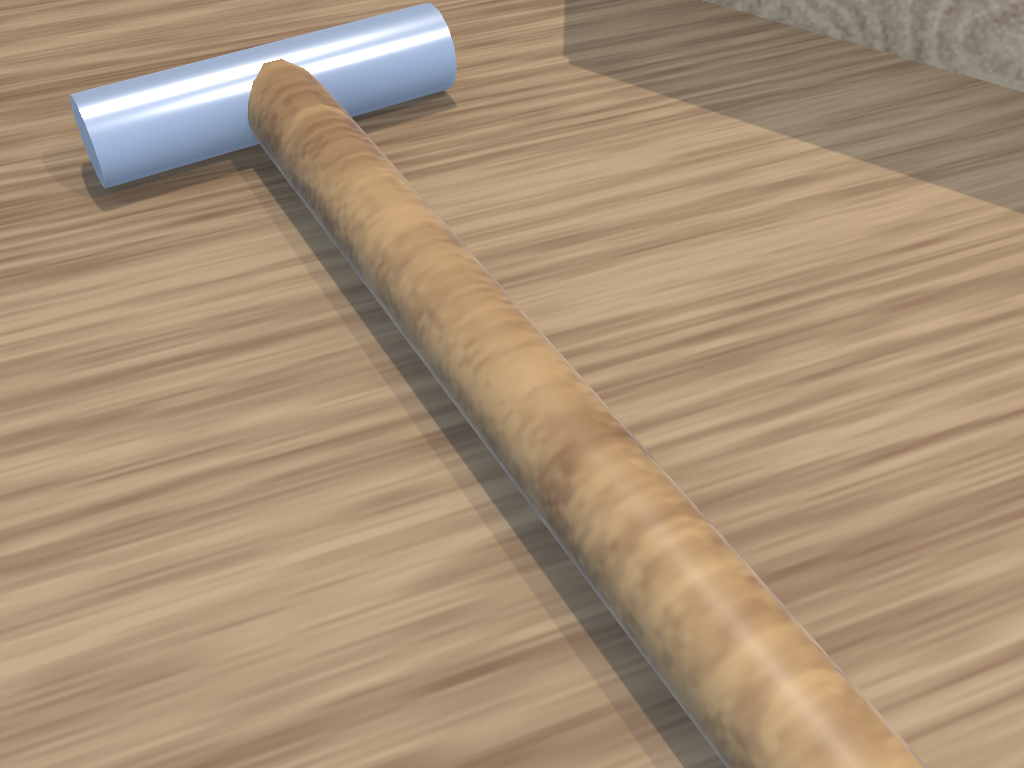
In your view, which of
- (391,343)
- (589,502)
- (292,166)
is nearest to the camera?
(589,502)

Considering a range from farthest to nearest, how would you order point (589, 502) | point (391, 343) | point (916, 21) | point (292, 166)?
point (916, 21) → point (292, 166) → point (391, 343) → point (589, 502)

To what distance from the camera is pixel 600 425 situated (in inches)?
8.30

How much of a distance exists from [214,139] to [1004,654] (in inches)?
9.41

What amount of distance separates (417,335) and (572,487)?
5.9 centimetres

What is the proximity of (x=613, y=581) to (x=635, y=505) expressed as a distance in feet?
0.047

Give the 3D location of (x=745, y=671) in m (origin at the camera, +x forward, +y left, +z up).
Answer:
(0.174, -0.037, -0.046)

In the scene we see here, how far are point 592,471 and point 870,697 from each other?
0.065 metres

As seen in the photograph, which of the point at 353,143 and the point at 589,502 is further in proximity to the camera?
the point at 353,143

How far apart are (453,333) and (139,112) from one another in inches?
5.00

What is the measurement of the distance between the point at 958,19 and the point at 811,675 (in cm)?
25.7

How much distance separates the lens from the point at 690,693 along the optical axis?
7.10 inches

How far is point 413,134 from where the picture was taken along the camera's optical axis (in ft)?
1.087

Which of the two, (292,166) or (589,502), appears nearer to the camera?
(589,502)

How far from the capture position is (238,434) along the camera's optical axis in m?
0.243

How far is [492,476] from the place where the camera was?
0.770ft

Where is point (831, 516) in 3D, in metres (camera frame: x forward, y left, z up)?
(0.227, -0.067, -0.028)

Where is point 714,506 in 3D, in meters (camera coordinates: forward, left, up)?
(0.229, -0.043, -0.026)

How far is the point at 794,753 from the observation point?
0.165m

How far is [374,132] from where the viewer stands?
1.090ft

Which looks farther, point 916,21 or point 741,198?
point 916,21

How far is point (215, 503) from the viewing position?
22.9 cm

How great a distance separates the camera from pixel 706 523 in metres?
0.197
